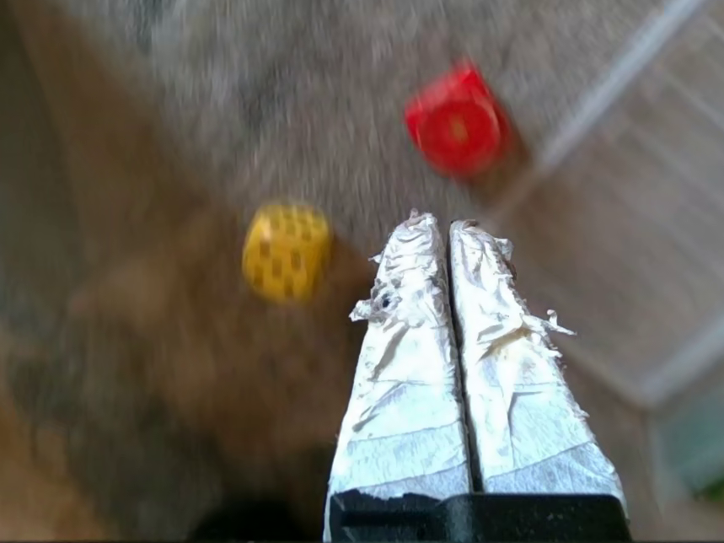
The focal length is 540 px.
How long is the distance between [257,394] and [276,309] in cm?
9.1

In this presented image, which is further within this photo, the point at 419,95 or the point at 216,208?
the point at 216,208

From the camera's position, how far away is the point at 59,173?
43.9 centimetres

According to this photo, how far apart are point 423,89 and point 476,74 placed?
5.0 cm

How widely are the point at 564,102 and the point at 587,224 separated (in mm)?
81

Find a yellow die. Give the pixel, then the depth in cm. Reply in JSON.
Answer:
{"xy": [286, 249], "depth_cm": 36.2}

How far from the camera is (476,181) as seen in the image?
1.188 feet

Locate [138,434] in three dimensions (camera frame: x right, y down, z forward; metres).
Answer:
(-0.217, 0.159, 0.545)

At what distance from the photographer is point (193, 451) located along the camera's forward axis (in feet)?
1.765

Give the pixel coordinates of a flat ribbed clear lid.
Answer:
(697, 174)

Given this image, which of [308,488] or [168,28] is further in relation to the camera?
[308,488]

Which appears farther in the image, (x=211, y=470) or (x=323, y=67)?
(x=211, y=470)

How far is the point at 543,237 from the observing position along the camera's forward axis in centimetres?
36.2

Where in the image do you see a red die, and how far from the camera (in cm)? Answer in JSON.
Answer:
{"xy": [456, 121], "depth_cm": 30.2}

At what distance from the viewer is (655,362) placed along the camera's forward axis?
37.9 centimetres

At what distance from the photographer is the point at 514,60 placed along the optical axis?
1.069ft

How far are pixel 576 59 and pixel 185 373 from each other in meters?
0.401

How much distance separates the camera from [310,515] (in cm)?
54.1

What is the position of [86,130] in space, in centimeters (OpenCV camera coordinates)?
(-20.5, -10.5, 41.8)

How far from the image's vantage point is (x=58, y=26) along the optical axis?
1.275ft
